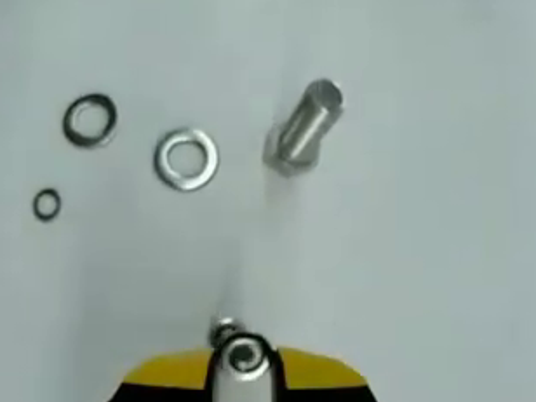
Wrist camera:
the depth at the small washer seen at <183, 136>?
20.7 cm
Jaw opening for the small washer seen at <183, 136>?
3.5 cm
